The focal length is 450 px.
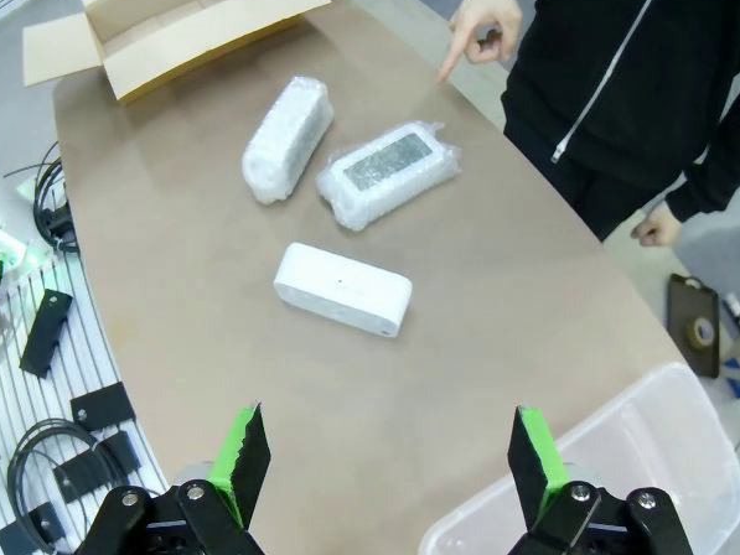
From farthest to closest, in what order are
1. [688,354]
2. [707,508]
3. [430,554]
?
[688,354]
[707,508]
[430,554]

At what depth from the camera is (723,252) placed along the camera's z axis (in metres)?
1.64

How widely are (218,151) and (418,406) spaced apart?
1.409 feet

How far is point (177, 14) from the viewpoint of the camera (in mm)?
749

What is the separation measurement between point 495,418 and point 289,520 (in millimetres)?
239

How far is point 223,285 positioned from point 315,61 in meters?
0.41

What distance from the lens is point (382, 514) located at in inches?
16.04

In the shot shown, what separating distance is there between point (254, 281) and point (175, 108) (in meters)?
0.34

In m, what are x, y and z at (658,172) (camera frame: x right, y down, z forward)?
(0.459, -0.169, 0.600)

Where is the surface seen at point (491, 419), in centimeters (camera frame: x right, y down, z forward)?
(12.9, 15.0, 45.0)

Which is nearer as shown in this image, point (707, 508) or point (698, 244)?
point (707, 508)

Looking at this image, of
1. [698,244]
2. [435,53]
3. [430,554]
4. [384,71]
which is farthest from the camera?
[435,53]

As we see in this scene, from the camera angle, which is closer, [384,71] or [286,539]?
[286,539]

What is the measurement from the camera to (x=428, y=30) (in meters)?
2.01

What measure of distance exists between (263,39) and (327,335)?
21.49 inches

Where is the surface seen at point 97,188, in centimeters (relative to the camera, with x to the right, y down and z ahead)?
(-39.8, -13.2, 56.7)

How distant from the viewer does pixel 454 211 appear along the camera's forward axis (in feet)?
1.82

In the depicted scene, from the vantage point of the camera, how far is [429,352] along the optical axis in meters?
0.48

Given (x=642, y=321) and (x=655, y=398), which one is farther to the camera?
(x=642, y=321)

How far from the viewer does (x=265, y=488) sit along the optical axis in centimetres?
41.5

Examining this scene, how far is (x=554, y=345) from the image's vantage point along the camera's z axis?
485mm

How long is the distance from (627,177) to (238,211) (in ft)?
1.94

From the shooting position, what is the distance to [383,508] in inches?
16.15
